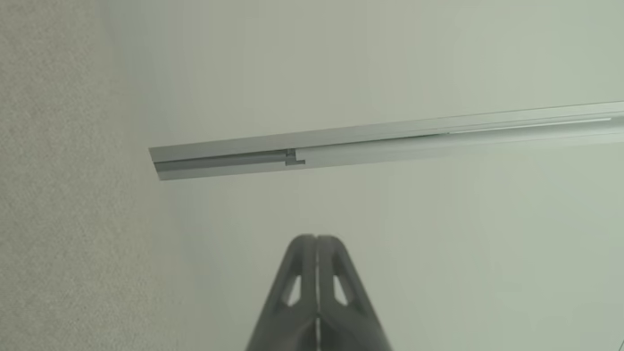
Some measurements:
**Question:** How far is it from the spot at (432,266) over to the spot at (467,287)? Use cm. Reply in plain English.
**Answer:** roughly 10.7 centimetres

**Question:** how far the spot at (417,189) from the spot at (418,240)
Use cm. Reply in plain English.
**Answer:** It comes to 12.0 centimetres.

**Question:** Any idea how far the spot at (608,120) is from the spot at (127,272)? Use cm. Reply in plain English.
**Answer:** roughly 79.2 centimetres

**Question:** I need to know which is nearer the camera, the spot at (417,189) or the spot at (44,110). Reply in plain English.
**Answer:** That would be the spot at (44,110).

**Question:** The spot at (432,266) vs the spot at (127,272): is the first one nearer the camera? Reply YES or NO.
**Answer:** NO

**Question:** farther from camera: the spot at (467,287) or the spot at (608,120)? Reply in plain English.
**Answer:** My answer is the spot at (467,287).

